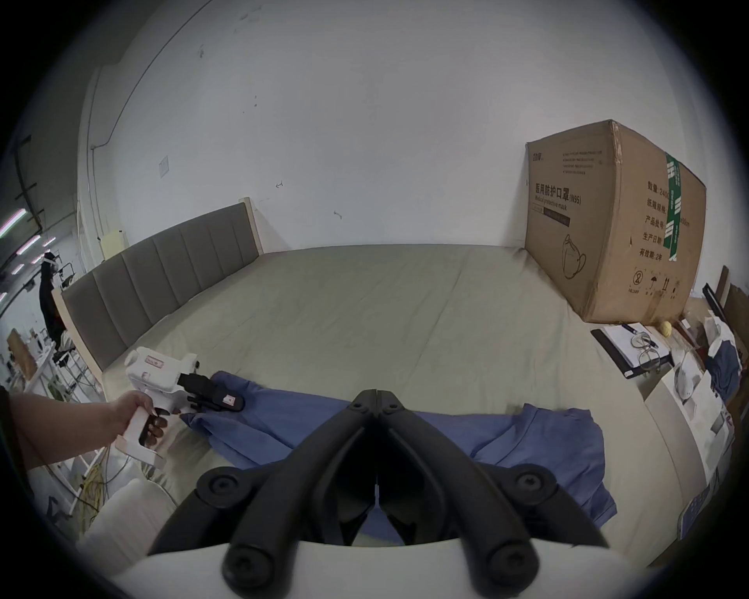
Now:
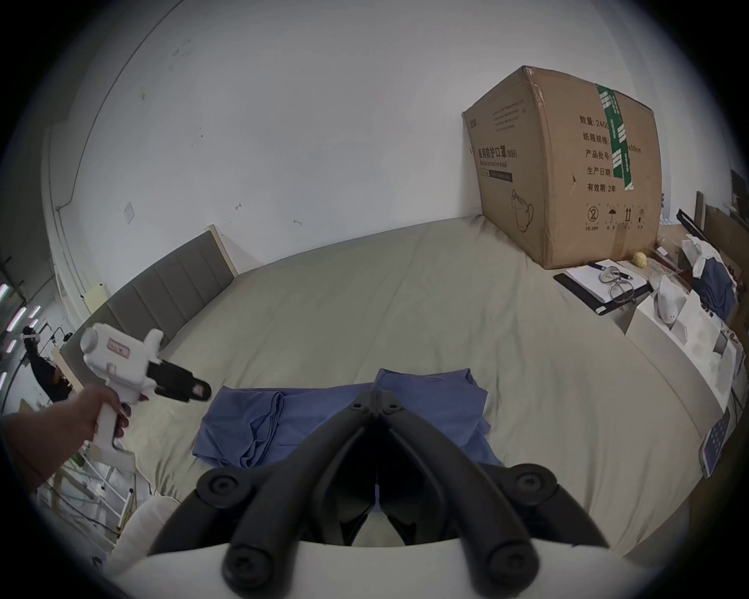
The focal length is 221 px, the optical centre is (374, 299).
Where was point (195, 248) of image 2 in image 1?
[226, 217]
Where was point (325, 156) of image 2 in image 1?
[381, 155]
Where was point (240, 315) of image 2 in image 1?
[262, 299]
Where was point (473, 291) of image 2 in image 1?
[518, 331]
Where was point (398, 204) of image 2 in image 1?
[444, 220]
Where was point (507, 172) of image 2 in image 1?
[565, 216]
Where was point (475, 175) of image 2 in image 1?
[526, 208]
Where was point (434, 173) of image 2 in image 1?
[487, 197]
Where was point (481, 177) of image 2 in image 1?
[533, 211]
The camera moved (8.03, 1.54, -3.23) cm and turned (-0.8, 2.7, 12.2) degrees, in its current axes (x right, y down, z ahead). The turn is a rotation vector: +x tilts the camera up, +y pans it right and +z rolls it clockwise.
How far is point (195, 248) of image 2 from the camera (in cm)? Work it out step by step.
Match in image 1: (226, 217)
Lens distortion: too large to triangulate
Depth by eye ≈ 99.0 cm
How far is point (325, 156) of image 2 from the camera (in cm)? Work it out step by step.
Match in image 1: (381, 155)
Lens distortion: too large to triangulate
Depth by eye ≈ 89.8 cm
